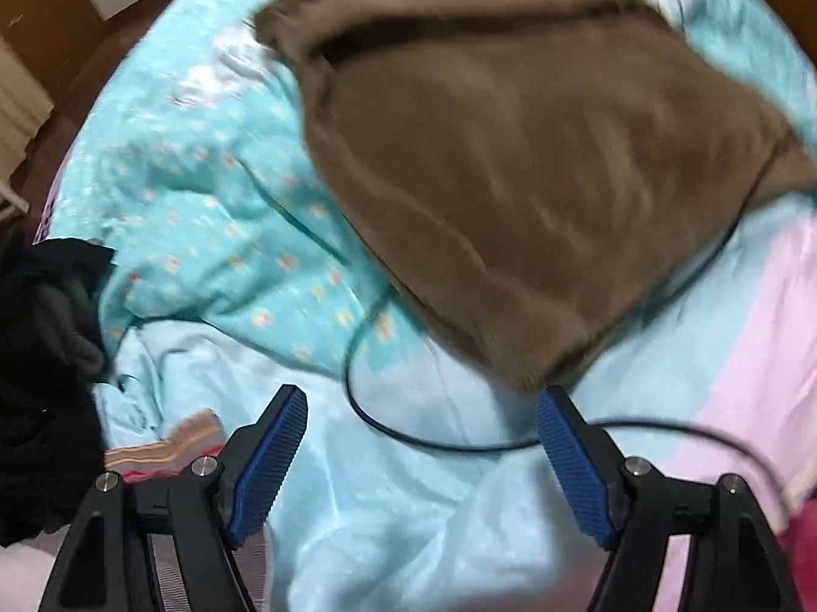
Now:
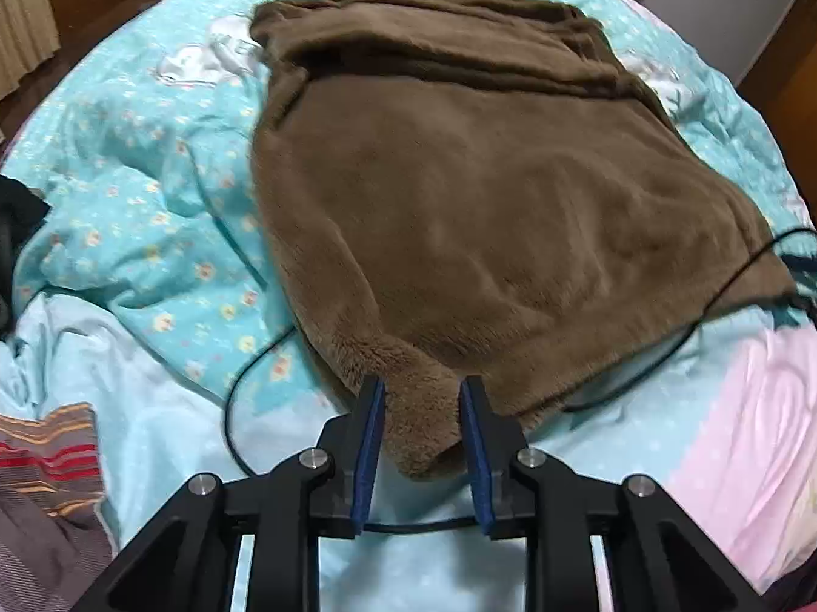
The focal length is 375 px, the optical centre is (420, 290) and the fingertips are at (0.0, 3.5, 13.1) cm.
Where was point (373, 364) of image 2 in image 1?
[483, 305]
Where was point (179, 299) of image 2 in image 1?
[271, 294]
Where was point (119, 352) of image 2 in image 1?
[225, 356]
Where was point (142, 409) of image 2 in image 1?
[258, 400]
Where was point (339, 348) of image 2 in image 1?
[451, 297]
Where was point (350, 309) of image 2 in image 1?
[454, 259]
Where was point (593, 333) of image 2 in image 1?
[646, 247]
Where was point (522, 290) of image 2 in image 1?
[579, 220]
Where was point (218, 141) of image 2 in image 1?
[264, 145]
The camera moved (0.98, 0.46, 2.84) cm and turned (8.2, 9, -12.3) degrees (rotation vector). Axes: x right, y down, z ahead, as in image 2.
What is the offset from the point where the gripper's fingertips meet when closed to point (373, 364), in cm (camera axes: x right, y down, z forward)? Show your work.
Match in image 1: (483, 305)
Lens distortion: too large to triangulate
Estimated depth ≈ 13.9 cm
Right of the camera = (x - centre x) × depth / focal length = (373 - 420) × 13.9 / 375 = -1.7 cm
Down from the camera = (y - centre y) × depth / focal length = (364 - 290) × 13.9 / 375 = 2.7 cm
From the fingertips = (right, down, depth) - fingertips = (-1.7, 2.7, 13.9) - (0.0, 3.5, 13.1) = (-1.7, -0.8, 0.8) cm
Between the fingers? maybe
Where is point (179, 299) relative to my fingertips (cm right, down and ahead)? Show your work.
Match in image 1: (271, 294)
Lens distortion: too large to triangulate
Estimated depth ≈ 22.2 cm
Right of the camera ≈ -16.8 cm
Down from the camera ≈ 0.7 cm
From the fingertips = (right, down, depth) - fingertips = (-16.8, 0.7, 22.2) - (0.0, 3.5, 13.1) = (-16.8, -2.8, 9.1) cm
Between the fingers? no
